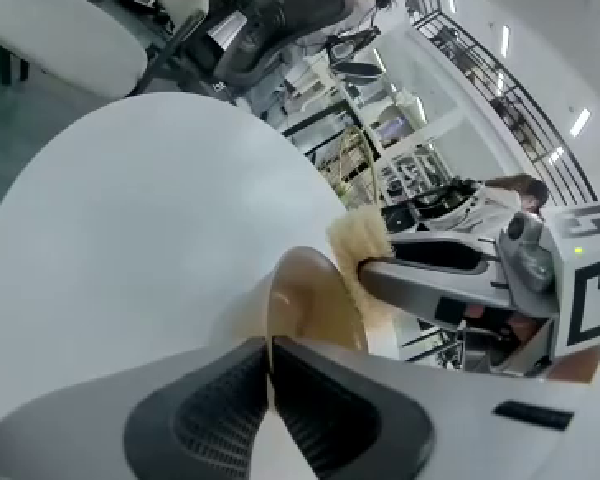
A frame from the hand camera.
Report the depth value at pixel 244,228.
Around 8.1 inches.
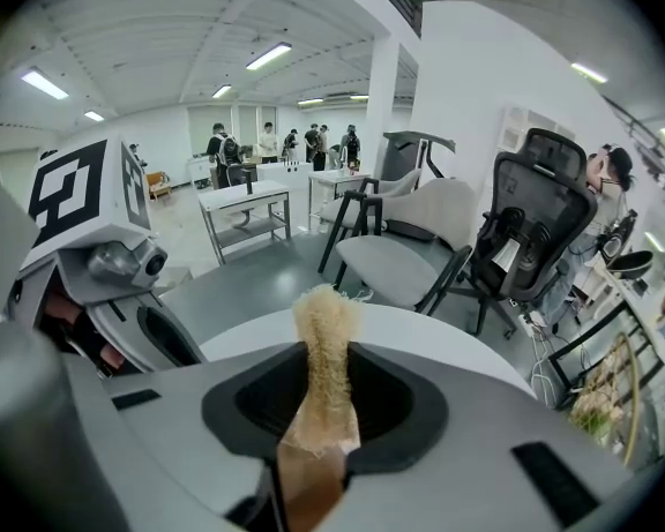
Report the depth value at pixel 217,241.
Around 46.4 inches.
